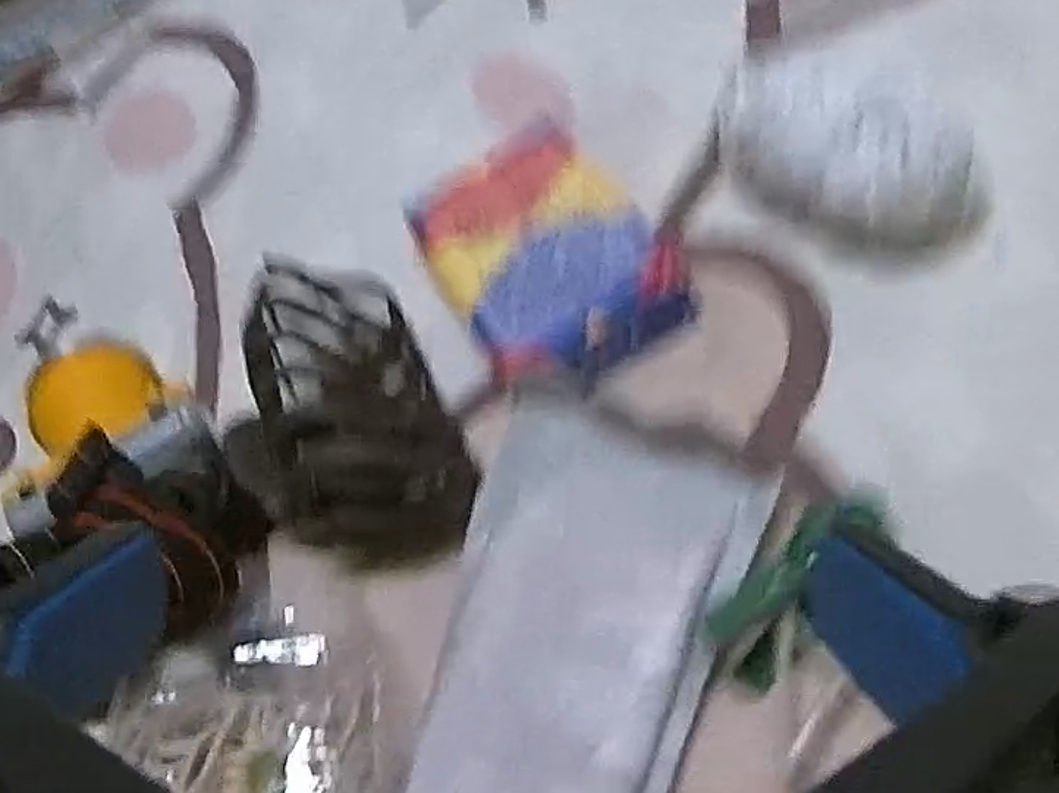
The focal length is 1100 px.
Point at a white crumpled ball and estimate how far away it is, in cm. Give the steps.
Pixel: (857, 151)
Endpoints: (819, 235), (885, 78)
Span in pixels = √((885 − 819)² + (235 − 78)²) = 170 px
True span ≈ 4.7 cm
Distance = focal length × true span ÷ span in pixels = 1100 × 4.7 ÷ 170 = 30.4 cm
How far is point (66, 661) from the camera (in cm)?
10.2
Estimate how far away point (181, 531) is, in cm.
28.7
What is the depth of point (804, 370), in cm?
28.4
